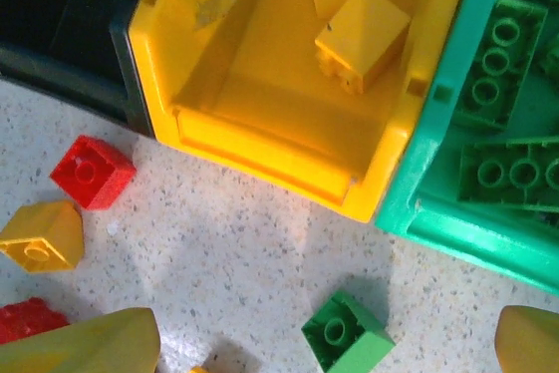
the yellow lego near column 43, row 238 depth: 0.214 m.
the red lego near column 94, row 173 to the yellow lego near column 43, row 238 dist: 0.044 m.
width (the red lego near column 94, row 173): 0.037 m.
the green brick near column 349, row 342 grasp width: 0.041 m.
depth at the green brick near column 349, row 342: 0.198 m.
